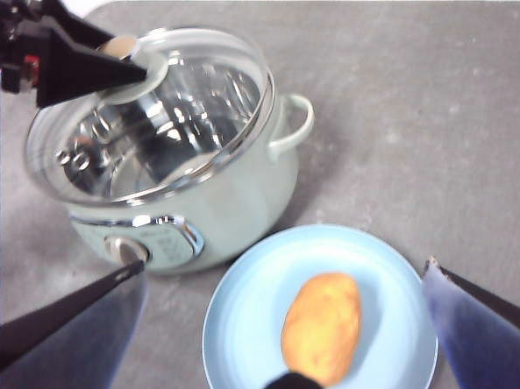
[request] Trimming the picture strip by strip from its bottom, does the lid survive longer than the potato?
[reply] yes
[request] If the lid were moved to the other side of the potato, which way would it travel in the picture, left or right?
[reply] right
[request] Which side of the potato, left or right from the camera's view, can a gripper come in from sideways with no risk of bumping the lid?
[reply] right
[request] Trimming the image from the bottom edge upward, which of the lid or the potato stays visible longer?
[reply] the lid
